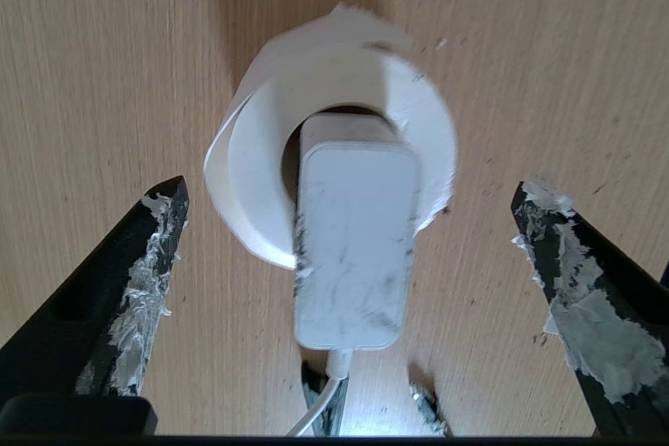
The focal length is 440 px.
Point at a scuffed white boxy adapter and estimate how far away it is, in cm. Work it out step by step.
Location: (359, 167)
Edges: (296, 229), (413, 235)
Size in the image = sqrt((413 - 296)^2 + (235 - 229)^2) = 117 px
Real size ≈ 3.2 cm
Distance from the camera = focal length * real size / size in the image = 440 * 3.2 / 117 = 12.0 cm
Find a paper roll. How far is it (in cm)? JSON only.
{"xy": [321, 68], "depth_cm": 14.7}
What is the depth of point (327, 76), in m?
0.148
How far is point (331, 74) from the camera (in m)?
0.147
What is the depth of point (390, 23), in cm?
22.8
